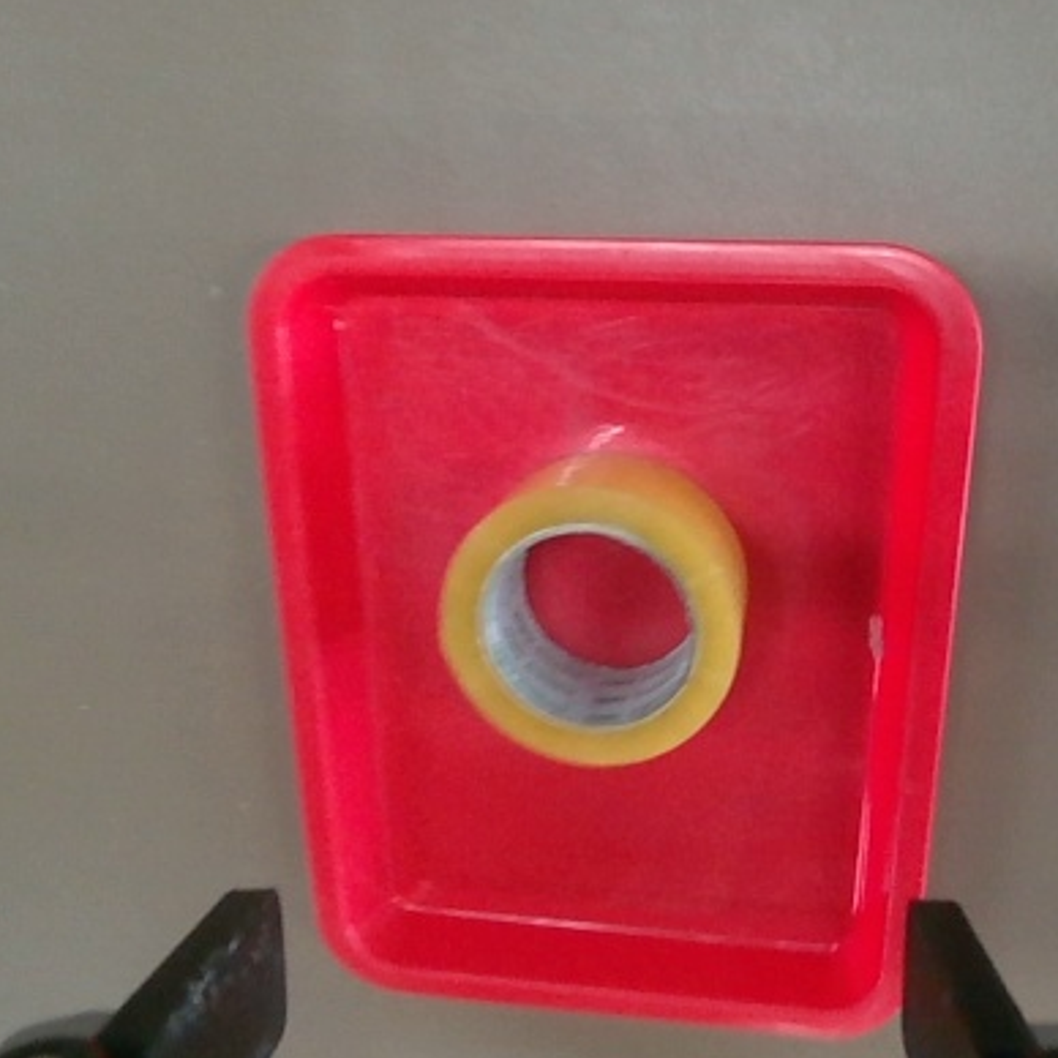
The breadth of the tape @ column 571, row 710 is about 5in.
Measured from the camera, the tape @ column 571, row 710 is 16in away.
